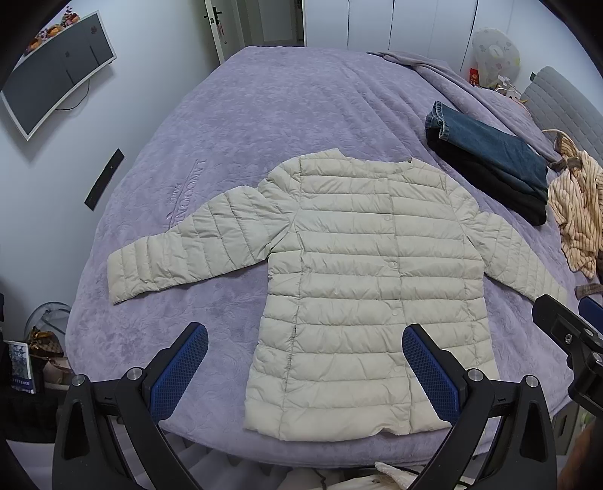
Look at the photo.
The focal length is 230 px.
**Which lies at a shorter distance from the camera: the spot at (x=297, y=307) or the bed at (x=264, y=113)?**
Pretty sure it's the spot at (x=297, y=307).

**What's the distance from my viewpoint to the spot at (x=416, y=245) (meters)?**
Roughly 0.343m.

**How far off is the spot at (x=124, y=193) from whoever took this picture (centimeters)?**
It's roughly 46.3cm from the lens.

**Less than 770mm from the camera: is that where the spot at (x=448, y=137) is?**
Yes.

